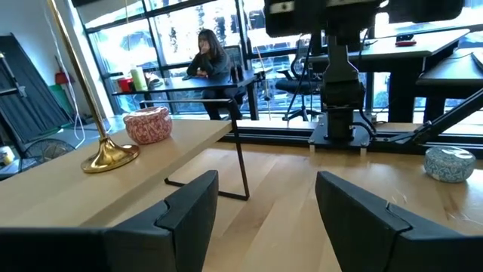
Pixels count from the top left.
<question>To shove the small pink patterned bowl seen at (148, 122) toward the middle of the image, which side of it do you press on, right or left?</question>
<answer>Left.</answer>
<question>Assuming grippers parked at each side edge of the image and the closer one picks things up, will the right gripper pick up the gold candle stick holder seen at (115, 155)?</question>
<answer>No.</answer>
